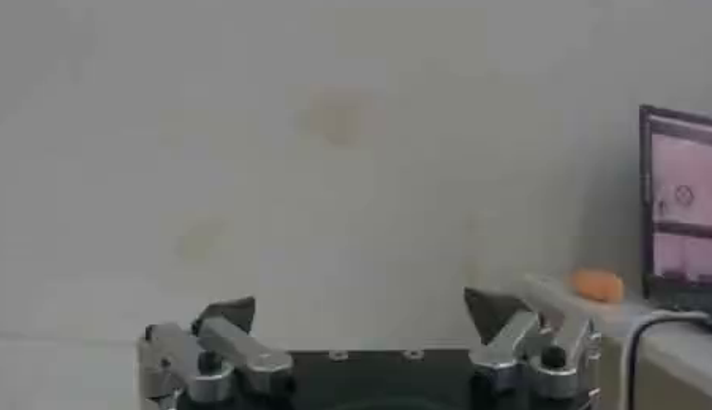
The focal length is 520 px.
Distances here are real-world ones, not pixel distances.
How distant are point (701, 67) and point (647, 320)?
0.435 m

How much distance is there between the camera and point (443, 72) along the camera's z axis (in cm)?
66.2

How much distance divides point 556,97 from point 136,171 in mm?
552

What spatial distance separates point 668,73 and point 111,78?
0.744 meters

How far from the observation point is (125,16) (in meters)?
0.578

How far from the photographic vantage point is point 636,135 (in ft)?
2.418

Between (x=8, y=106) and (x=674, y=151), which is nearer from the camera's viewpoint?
(x=8, y=106)

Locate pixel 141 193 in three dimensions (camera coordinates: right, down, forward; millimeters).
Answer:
(-257, -13, 609)

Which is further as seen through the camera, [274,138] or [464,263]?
[464,263]

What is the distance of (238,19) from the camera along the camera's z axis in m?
0.603

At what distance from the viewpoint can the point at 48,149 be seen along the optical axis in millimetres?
582

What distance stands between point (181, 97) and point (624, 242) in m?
0.642

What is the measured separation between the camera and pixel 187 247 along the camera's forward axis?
62.9 centimetres

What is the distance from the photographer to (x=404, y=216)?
68.0cm

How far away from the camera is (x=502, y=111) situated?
0.687 meters

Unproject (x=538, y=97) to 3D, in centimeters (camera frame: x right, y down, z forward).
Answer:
(24.6, -14.5, 69.5)

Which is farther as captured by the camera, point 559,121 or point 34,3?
point 559,121

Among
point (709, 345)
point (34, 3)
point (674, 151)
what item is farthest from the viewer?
point (674, 151)

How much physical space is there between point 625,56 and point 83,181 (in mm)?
728

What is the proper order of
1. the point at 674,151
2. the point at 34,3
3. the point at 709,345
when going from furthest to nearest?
the point at 674,151 > the point at 34,3 > the point at 709,345

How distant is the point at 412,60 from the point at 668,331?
40.6cm

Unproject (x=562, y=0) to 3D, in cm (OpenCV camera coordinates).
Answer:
(27.5, -27.2, 68.2)

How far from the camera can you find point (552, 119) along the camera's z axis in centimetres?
70.5
